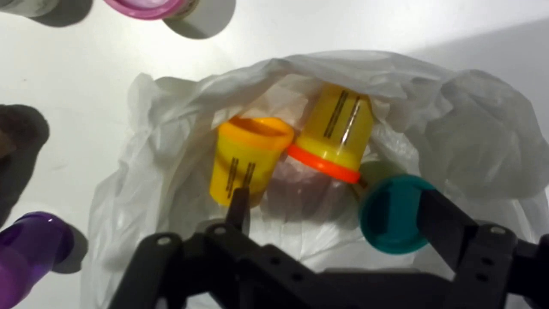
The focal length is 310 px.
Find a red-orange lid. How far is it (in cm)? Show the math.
Pixel: (324, 164)
Edges: (287, 149), (358, 180)
Apparent span = sqrt((358 - 287)**2 + (180 - 149)**2) = 77 px
Real span ~ 4.8 cm
Distance = focal length * real span / apparent span = 310 * 4.8 / 77 = 19.3 cm
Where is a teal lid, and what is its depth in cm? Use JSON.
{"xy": [392, 210], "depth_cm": 19.4}
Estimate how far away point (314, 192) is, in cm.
24.1
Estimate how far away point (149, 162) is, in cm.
16.0
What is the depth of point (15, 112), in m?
0.21
